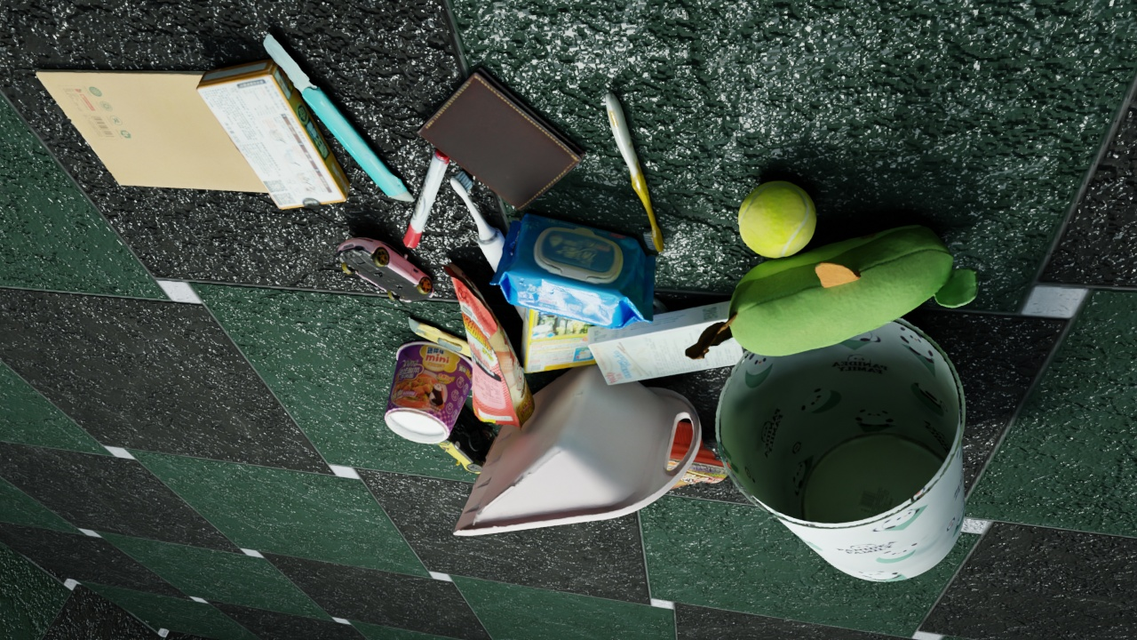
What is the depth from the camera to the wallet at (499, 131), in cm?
72.5
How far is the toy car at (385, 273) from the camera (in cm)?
89.6
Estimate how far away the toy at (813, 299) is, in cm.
72.6
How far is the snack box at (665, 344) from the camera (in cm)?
87.8
